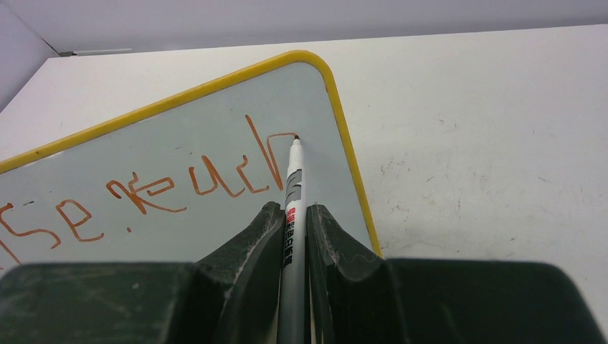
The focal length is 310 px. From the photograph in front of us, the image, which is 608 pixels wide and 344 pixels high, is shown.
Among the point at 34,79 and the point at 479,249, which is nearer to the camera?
the point at 479,249

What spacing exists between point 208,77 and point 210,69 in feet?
0.06

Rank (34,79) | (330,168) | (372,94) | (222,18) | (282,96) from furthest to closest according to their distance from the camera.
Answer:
(34,79)
(222,18)
(372,94)
(330,168)
(282,96)

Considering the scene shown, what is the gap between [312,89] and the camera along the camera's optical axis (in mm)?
182

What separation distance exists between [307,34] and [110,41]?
0.44 meters

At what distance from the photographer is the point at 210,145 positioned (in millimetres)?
192

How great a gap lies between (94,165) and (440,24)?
1.607ft

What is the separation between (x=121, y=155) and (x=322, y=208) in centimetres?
13.4

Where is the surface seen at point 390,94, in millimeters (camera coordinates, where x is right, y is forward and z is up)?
(120, 419, 104)

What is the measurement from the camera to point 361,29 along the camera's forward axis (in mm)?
508

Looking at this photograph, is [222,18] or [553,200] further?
[222,18]

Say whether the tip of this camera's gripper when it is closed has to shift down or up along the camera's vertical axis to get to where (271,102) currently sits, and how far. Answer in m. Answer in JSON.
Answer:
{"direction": "up", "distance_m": 0.059}

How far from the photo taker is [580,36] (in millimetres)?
400

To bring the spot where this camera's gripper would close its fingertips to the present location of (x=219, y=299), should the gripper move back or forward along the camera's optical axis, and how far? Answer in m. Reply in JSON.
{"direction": "back", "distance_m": 0.106}

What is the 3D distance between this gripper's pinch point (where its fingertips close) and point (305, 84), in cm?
7.6

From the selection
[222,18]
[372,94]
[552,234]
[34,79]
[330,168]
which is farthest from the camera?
[34,79]

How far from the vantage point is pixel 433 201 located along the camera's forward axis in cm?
32.4

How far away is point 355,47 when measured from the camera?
48.9 cm

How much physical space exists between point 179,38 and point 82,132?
0.51 metres

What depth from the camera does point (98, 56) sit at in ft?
2.18

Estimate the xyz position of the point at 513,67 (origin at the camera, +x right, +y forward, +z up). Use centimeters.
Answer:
(27.3, 39.6, 13.4)

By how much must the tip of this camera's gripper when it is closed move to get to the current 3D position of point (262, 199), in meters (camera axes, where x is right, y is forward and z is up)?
(-0.024, 0.066, -0.001)

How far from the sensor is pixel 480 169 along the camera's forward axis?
330 mm

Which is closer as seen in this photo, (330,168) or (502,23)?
(330,168)

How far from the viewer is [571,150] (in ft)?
1.05

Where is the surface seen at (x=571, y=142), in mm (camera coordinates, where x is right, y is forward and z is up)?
(284, 324, 31)

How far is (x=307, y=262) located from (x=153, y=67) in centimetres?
60.0
